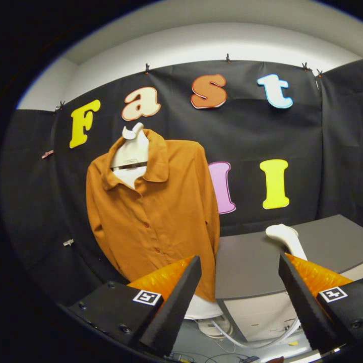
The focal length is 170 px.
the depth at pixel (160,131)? 85.3cm
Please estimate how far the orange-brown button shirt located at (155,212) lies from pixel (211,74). 88.9cm
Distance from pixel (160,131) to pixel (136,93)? 34.7cm
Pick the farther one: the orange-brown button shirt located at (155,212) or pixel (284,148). pixel (284,148)
